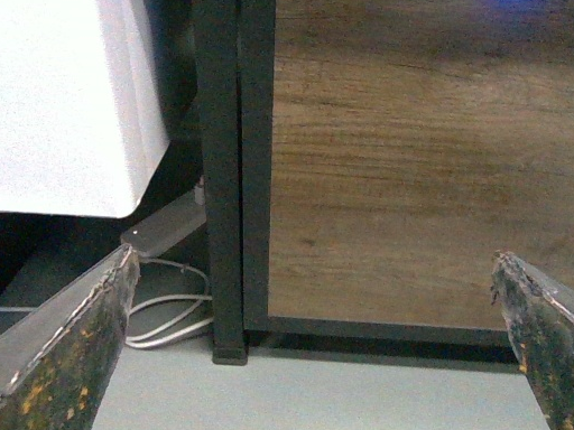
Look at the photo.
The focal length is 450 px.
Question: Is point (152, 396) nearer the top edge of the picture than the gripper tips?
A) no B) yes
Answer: A)

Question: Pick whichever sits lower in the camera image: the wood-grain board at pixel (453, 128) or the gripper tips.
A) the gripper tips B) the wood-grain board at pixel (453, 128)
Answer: A)

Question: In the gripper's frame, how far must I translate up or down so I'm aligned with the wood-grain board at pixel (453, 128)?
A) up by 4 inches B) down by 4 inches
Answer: B)

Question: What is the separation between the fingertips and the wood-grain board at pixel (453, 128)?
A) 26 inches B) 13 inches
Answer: B)

